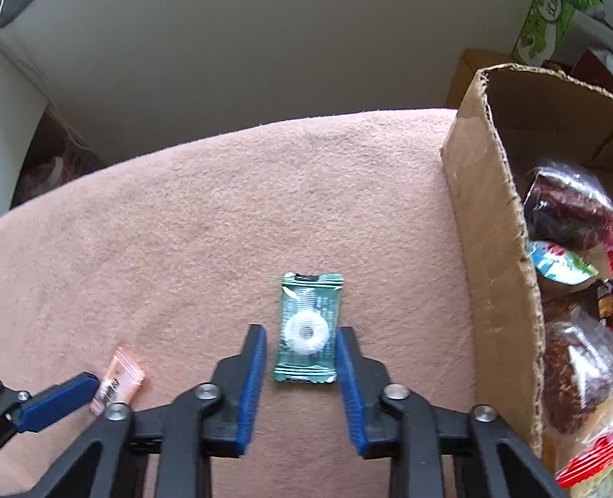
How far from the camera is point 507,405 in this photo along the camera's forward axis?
71mm

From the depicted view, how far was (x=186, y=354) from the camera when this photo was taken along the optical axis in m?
0.128

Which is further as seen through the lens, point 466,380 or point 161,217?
point 161,217

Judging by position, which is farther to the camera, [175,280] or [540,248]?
[175,280]

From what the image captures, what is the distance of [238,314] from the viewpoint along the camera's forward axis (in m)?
0.130

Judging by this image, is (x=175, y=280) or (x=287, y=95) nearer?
(x=175, y=280)

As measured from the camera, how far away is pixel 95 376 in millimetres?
126

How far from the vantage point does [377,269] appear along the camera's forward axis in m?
0.131

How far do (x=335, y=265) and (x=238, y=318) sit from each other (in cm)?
5.0

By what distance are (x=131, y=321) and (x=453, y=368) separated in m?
0.159

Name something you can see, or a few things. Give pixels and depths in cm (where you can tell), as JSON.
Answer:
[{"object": "open brown cardboard box", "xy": [494, 253], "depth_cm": 8.7}, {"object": "white ring-shaped mint", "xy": [308, 326]}]

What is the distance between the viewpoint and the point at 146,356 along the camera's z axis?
0.129m

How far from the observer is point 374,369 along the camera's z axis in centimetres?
9.4

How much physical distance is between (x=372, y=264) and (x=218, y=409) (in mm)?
88

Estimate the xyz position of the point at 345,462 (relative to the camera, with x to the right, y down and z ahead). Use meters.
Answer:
(0.018, 0.094, 0.107)

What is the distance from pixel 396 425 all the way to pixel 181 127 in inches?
31.06

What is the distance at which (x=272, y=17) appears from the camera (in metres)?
0.430

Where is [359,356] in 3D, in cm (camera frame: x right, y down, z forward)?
(1.9, 3.8, 10.1)
